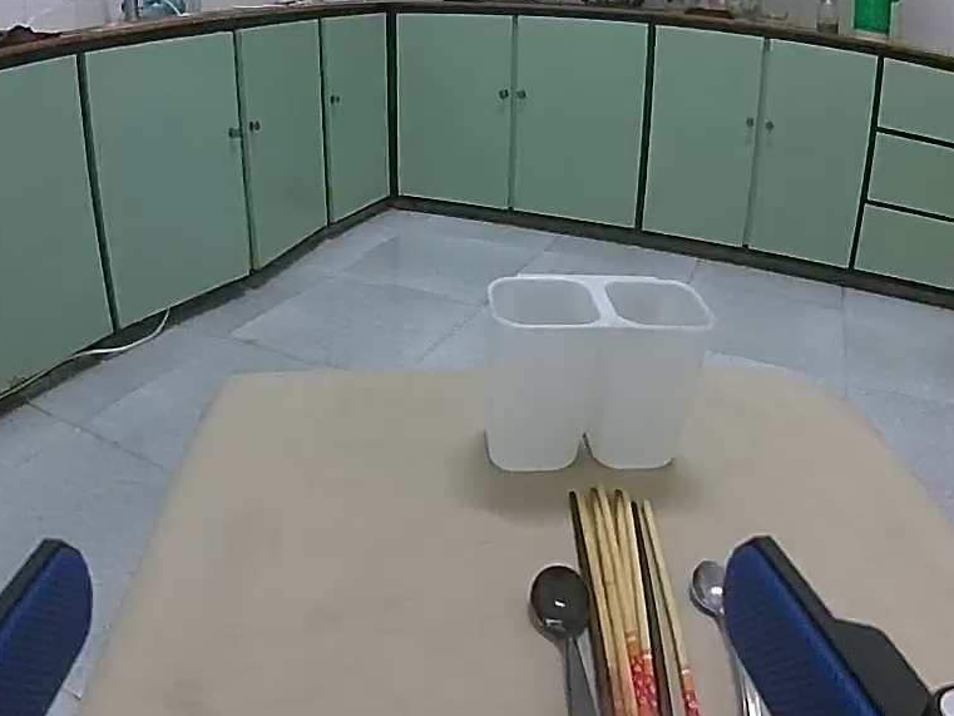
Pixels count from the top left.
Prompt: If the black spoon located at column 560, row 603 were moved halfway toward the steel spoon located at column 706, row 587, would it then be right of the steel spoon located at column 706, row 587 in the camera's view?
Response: no

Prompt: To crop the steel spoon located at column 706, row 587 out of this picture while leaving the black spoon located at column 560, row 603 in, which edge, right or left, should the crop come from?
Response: right

